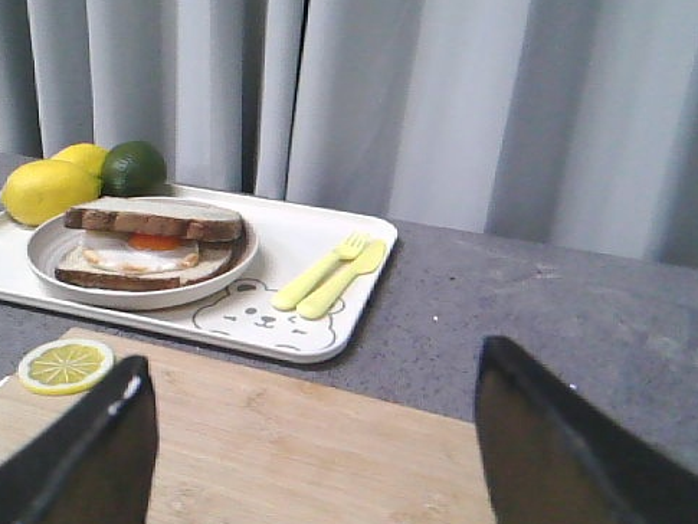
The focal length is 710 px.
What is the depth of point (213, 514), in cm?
36.1
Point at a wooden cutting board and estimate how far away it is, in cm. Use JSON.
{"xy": [281, 470], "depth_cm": 39.1}
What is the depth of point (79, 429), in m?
0.09
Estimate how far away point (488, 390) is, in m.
0.11
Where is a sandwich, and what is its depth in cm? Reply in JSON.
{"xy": [141, 244], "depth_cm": 60.7}
